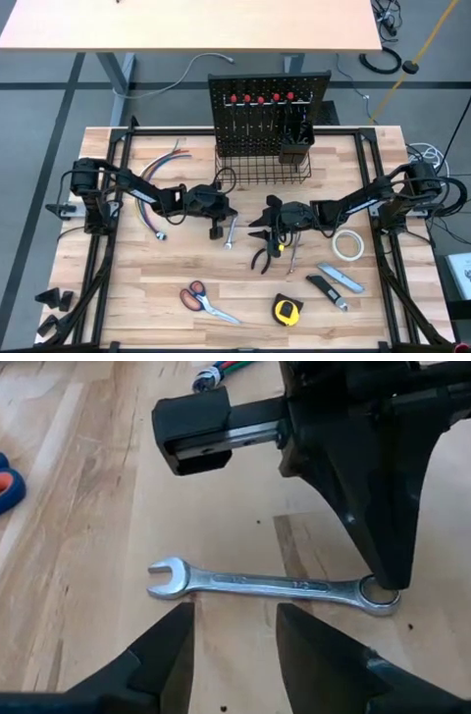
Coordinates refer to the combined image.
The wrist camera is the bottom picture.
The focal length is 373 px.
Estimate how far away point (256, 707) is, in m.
0.158
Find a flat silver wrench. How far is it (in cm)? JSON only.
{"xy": [270, 583], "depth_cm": 19.6}
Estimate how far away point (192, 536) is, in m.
0.228
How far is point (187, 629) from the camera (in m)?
0.085
